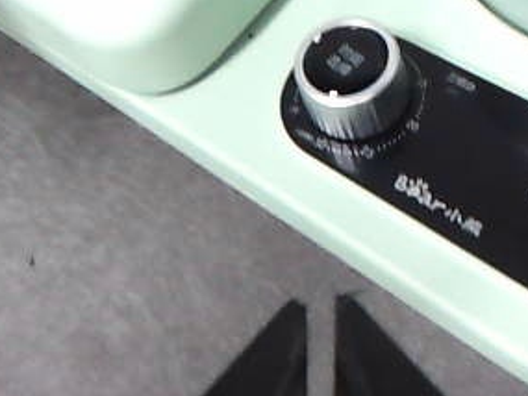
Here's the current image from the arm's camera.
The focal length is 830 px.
[request] I need the width of the dial at pixel (349,65).
[reply] approx. 32 mm
[request] What distance is the dial at pixel (349,65) from the camera at?
[reply] approx. 249 mm
